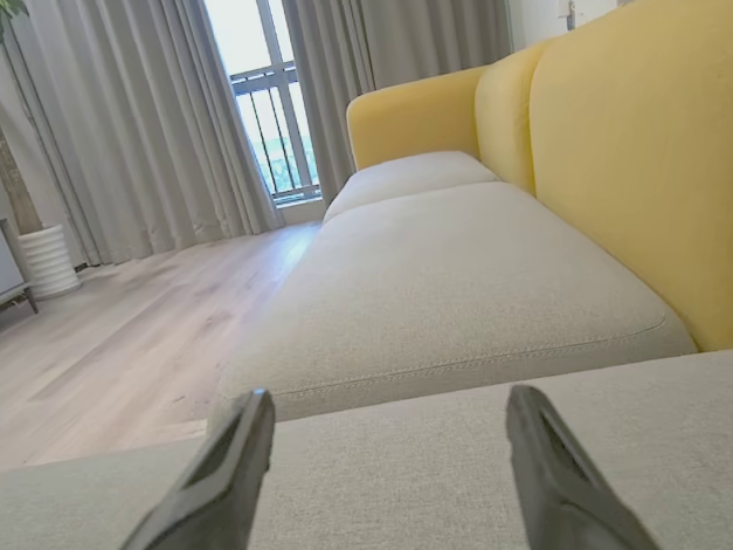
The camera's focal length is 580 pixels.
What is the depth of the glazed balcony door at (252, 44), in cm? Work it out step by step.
Real size ~ 46.0 cm
Edges: (217, 52), (289, 37)
Size in the image = sqrt((289 - 217)**2 + (52 - 37)**2) = 74 px
Depth = focal length * real size / size in the image = 580 * 46.0 / 74 = 360.5 cm
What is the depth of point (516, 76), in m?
1.555
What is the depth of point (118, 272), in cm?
349.2
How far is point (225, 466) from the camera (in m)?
0.088
